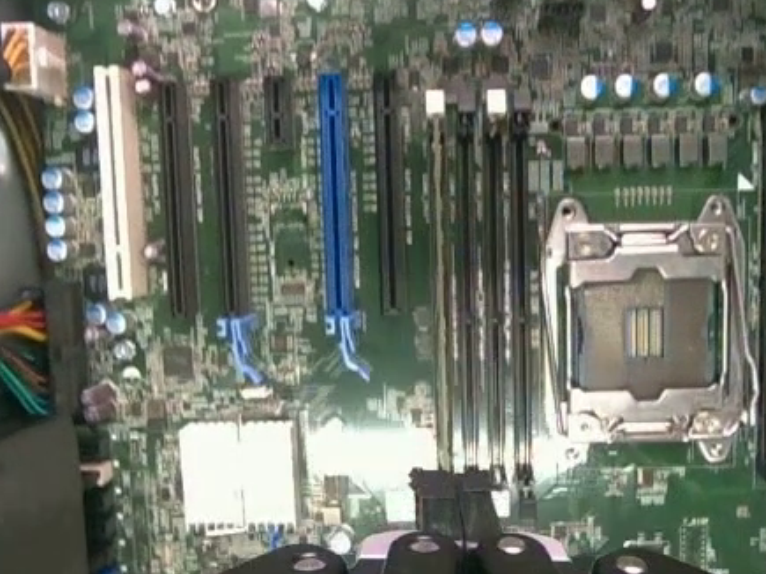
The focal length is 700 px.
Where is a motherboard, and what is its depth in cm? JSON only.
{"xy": [529, 220], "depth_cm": 26.5}
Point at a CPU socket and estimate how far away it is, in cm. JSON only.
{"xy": [650, 361], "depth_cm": 26.6}
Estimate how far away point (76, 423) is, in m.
0.277
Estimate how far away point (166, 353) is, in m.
0.276
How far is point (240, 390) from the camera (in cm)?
27.5
